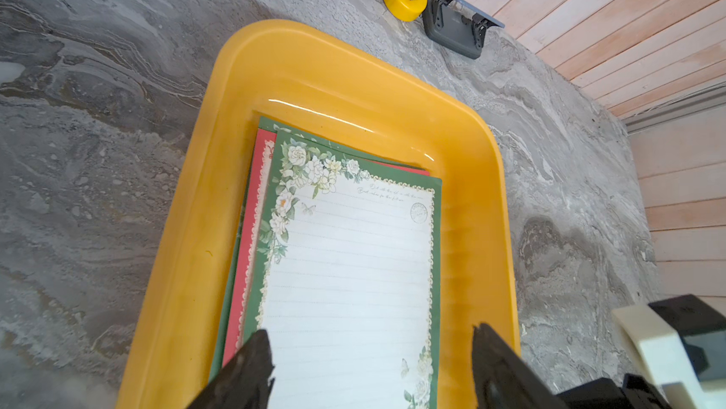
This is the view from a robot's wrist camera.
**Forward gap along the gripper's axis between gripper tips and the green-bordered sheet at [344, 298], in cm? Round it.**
Looks like 10 cm.

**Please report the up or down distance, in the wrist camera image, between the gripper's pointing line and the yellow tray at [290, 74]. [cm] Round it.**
Roughly 5 cm up.

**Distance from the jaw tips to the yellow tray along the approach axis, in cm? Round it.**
That'd be 17 cm.

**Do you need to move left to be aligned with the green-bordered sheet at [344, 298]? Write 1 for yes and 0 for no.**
1

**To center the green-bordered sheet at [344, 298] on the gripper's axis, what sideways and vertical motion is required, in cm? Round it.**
Move the gripper 2 cm to the left and 9 cm down.

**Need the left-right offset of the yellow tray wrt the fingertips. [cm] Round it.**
6 cm to the left, approximately.

